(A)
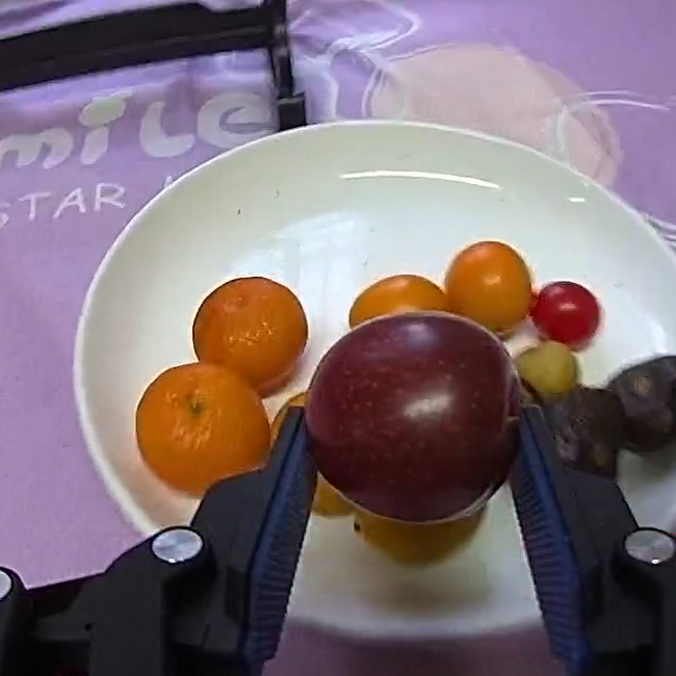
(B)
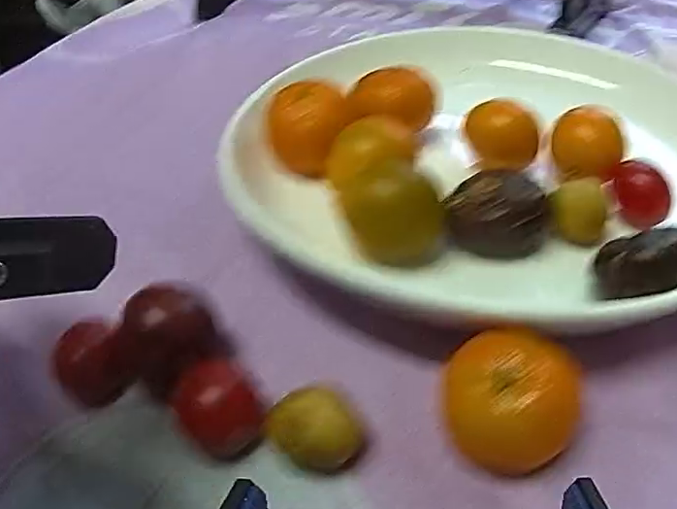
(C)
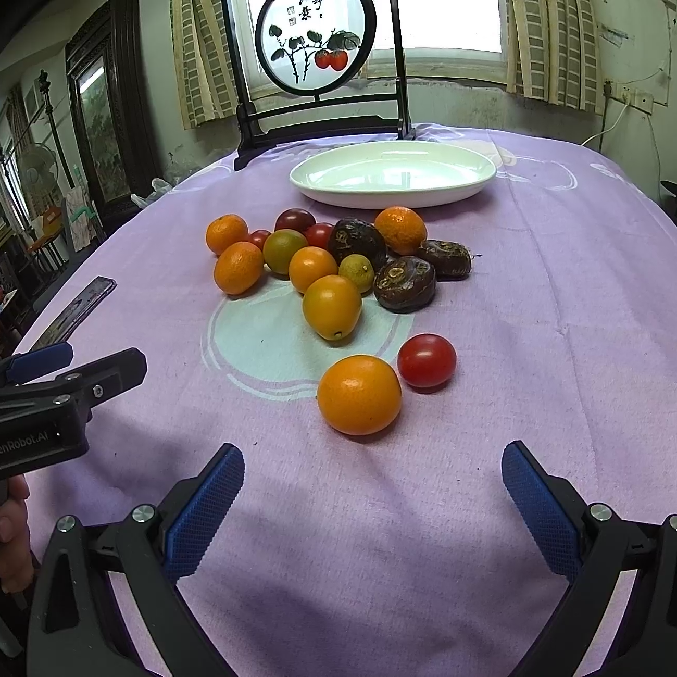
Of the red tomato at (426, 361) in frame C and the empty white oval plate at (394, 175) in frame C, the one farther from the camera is the empty white oval plate.
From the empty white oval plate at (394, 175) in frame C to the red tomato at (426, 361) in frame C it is 331 mm.
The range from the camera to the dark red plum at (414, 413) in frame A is 96 mm.
